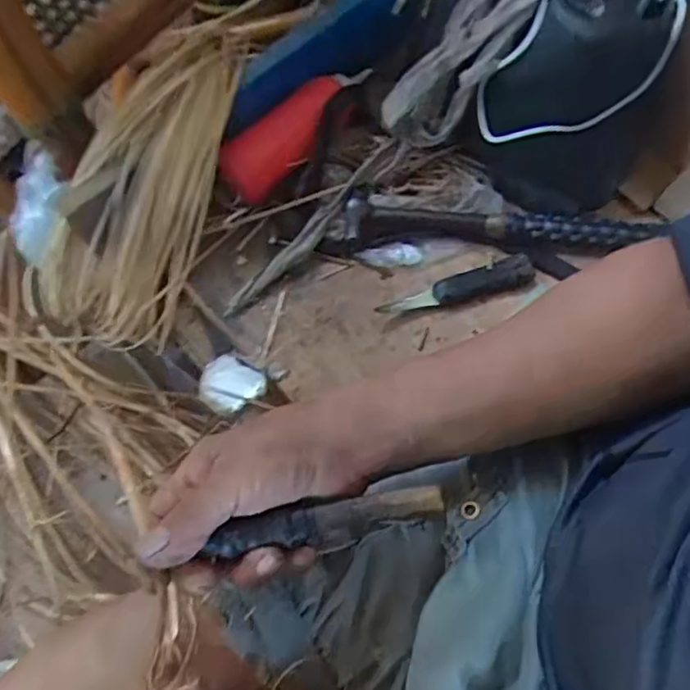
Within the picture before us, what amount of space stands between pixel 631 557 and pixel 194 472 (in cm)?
20.9

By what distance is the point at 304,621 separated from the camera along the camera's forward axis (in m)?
0.37

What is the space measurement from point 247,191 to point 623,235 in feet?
1.10

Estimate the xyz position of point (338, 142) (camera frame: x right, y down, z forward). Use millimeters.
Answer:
(-6, -185, 557)

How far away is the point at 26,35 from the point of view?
44.8 cm

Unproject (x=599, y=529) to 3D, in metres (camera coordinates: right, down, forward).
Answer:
(0.115, 0.084, 0.276)

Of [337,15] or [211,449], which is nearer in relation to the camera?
[211,449]

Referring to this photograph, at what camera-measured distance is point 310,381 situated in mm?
515

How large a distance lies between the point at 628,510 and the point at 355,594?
6.67 inches

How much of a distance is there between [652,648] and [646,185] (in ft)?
1.61

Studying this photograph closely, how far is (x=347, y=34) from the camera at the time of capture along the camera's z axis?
571 millimetres

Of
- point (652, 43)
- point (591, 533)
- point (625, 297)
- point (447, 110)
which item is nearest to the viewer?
point (591, 533)

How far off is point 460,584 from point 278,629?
4.59 inches

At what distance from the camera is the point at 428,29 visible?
589mm

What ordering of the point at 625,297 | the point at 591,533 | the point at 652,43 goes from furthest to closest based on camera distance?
1. the point at 652,43
2. the point at 625,297
3. the point at 591,533

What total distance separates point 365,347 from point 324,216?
12.5cm

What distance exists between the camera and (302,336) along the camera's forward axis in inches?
20.96

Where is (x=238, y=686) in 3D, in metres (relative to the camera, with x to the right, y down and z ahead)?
(-0.069, 0.219, 0.391)

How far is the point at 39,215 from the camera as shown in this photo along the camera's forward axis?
0.51 m

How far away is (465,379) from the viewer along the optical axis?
318 millimetres

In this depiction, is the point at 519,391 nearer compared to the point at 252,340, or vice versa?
the point at 519,391

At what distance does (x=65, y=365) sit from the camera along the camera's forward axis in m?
0.75

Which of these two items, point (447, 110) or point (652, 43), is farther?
point (447, 110)
